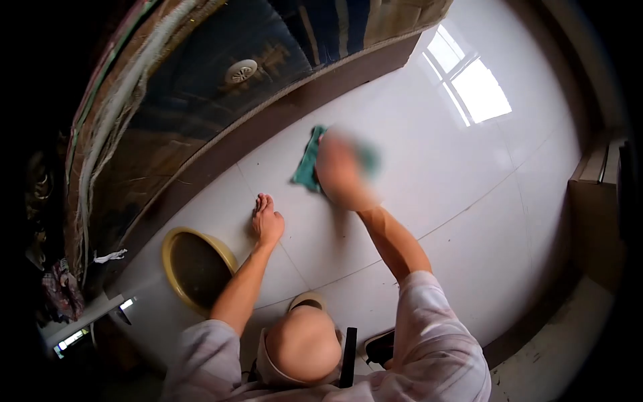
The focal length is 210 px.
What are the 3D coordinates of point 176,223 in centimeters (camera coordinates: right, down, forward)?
(-54.5, 11.0, 62.9)

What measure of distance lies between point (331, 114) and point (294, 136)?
122mm

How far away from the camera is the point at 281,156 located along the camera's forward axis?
557 mm

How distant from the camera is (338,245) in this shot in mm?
561

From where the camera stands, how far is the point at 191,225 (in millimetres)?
612

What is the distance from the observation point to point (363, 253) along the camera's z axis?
0.56 m

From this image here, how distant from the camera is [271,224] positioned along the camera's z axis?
0.48m

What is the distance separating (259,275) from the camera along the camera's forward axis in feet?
1.34

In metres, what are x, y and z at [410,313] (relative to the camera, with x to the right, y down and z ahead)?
(0.141, 0.189, 0.261)

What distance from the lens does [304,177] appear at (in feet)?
1.78

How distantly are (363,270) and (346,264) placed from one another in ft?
0.19

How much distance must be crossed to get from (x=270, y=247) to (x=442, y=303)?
1.237 feet

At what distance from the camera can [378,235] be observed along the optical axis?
0.41 meters

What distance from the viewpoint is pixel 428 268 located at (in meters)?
0.33

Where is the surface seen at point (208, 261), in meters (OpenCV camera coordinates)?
(-0.365, 0.221, 0.567)

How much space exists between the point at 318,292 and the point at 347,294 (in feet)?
0.30
